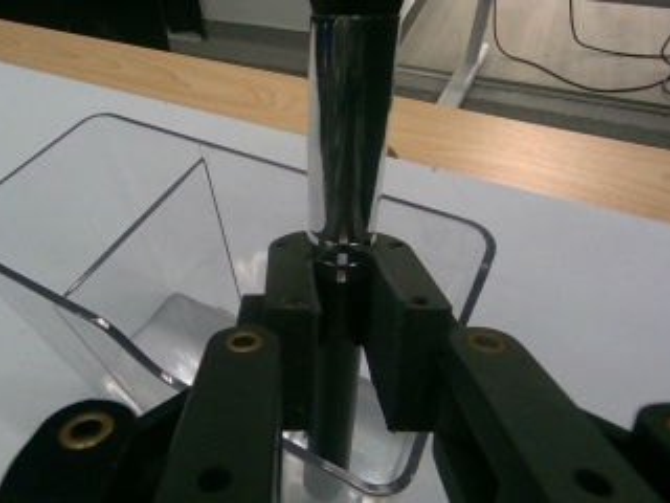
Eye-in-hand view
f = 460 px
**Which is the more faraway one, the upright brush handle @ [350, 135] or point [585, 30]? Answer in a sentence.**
Looking at the upright brush handle @ [350, 135] and point [585, 30], the one further back is point [585, 30].

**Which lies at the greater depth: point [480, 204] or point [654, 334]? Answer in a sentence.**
Between point [654, 334] and point [480, 204], the one that lies farther from the camera is point [480, 204].

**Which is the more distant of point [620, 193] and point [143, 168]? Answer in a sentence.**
Ranking point [620, 193] and point [143, 168] by depth, the farther comes out as point [620, 193].

